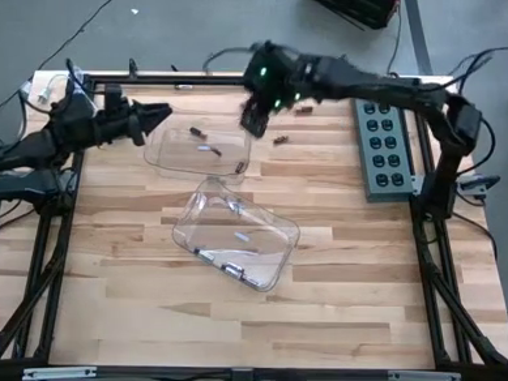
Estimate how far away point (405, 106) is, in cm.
69.9
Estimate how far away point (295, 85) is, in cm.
74.8
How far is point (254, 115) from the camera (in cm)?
84.4
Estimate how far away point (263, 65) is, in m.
0.757
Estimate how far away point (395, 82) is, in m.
0.702
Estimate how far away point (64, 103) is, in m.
0.765
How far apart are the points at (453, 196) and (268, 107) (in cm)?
48.5
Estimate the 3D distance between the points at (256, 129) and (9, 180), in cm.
52.5
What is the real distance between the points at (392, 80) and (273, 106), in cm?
24.2
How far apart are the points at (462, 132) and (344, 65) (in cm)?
22.4
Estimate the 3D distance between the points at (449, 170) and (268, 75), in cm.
40.1
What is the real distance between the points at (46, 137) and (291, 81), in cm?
48.4
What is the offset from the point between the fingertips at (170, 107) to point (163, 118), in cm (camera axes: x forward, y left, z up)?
-2.4, 1.0, -2.4
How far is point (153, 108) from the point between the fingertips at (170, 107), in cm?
3.9
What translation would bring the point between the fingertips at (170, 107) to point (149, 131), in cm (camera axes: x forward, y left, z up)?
-3.8, 3.7, -5.2
